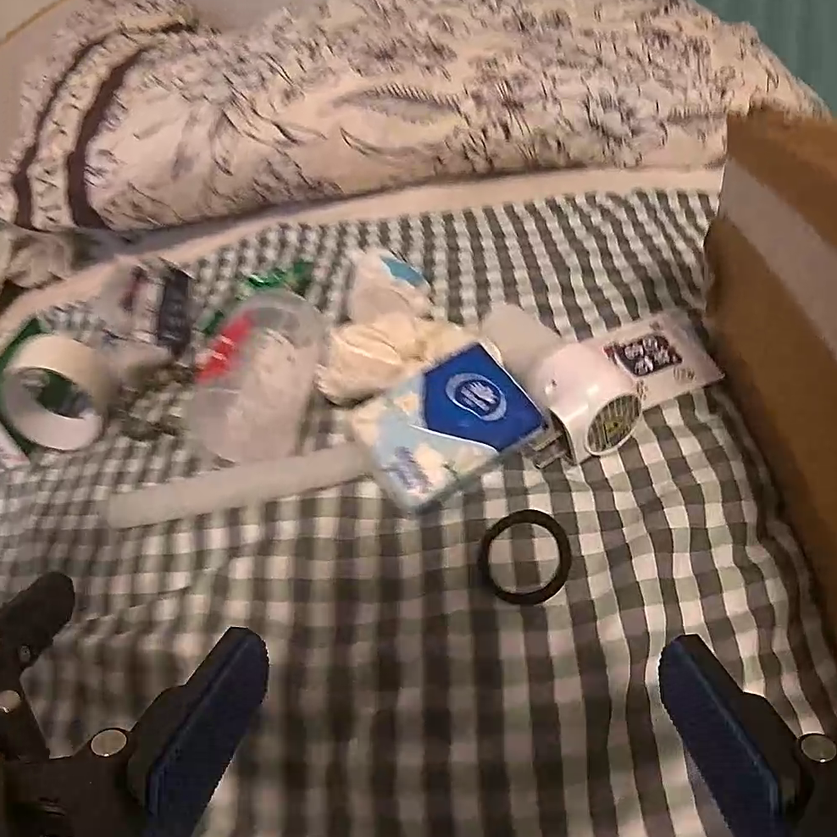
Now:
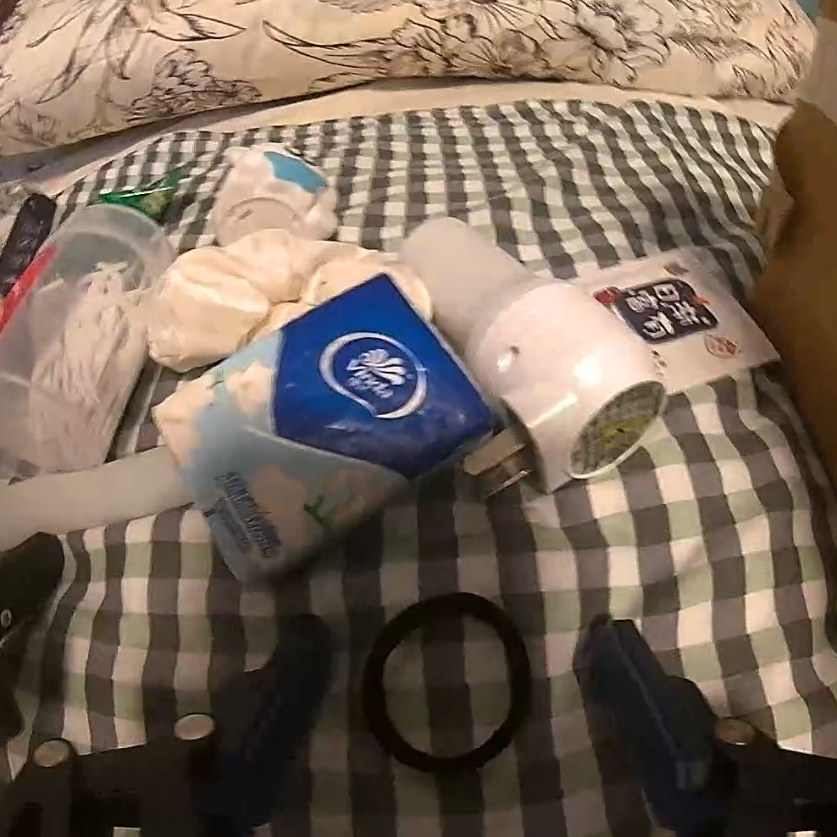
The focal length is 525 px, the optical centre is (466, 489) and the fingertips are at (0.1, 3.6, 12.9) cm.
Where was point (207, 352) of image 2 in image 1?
[370, 386]
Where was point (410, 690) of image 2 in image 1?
[504, 563]
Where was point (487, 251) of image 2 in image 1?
[533, 323]
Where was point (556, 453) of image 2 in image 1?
[579, 437]
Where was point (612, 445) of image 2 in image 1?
[612, 433]
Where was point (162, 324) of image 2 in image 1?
[336, 369]
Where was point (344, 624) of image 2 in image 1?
[463, 529]
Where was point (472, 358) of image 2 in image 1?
[529, 387]
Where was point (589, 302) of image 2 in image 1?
[599, 353]
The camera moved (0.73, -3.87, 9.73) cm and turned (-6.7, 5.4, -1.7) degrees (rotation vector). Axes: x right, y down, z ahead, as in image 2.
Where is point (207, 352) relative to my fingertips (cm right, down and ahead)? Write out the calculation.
Same point in image 1: (370, 386)
Lens distortion: too large to triangulate
Estimated depth ~ 14.1 cm
Right of the camera ~ -7.8 cm
Down from the camera ~ -4.1 cm
From the fingertips = (right, down, depth) - fingertips = (-7.8, -4.1, 14.1) - (0.1, 3.6, 12.9) = (-7.9, -7.7, 1.2) cm
Between the fingers? no
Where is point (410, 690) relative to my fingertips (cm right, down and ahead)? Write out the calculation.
Same point in image 1: (504, 563)
Lens distortion: small
With the camera's turn undone = (504, 563) rotated by (6.7, -5.4, 1.7) degrees = (453, 501)
Parallax in y = 501 - 690 = -189 px
Pixels from centre = 501 - 489 = 12 px
Depth = (focal length * move down - pixels from centre * move ahead) / parallax = (525 * (-3.87) - 12 * 9.73) / (-189) = (-2031.75 - 116.76) / (-189) = -2148.51 / (-189) = 11.4 cm
Right of the camera ~ -1.3 cm
Down from the camera ~ 4.6 cm
From the fingertips = (right, down, depth) - fingertips = (-1.3, 4.6, 11.4) - (0.1, 3.6, 12.9) = (-1.4, 1.0, -1.5) cm
Between the fingers? yes
